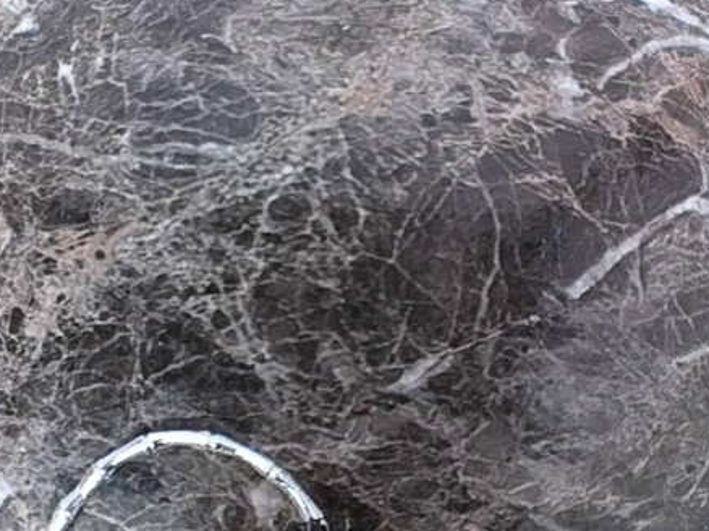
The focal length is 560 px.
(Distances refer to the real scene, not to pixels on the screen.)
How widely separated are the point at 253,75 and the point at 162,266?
44 mm

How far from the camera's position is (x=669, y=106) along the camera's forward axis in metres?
0.112

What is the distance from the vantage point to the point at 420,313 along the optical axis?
0.342 feet

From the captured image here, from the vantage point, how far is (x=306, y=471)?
9.9 centimetres

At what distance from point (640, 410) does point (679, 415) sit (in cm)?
1.0

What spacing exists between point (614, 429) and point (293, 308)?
0.069 meters

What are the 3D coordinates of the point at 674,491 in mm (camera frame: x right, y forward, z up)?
(69, 100, -48)

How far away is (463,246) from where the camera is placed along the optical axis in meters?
0.106

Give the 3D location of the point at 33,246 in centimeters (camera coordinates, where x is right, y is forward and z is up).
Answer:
(-6.8, 10.4, 0.4)

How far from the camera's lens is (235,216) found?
10.6cm

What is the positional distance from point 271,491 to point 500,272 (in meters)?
0.061

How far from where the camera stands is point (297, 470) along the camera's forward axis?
0.326 ft

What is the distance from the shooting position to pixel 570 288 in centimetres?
10.6

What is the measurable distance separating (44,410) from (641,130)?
14.2 cm

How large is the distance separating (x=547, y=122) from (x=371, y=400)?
0.222ft

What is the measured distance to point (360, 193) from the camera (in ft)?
0.352

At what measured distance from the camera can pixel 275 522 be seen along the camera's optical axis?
9.8 centimetres

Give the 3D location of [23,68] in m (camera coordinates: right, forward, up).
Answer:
(-0.078, 0.110, 0.047)
